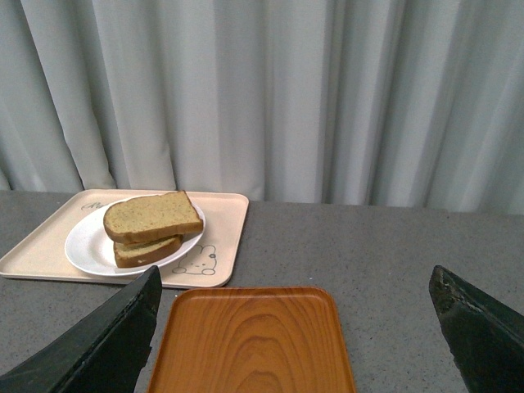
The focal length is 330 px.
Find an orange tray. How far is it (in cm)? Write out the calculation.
Location: (233, 340)
Edges: (162, 340), (343, 340)
Size in pixels = 343 - 162 = 181 px
Real size ≈ 21.9 cm
Distance = focal length × real size / size in pixels = 330 × 21.9 / 181 = 39.9 cm
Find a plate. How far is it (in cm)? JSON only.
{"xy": [88, 241], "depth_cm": 56.4}
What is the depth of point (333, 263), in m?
0.521
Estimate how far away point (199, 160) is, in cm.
65.4
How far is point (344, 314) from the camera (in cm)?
43.2
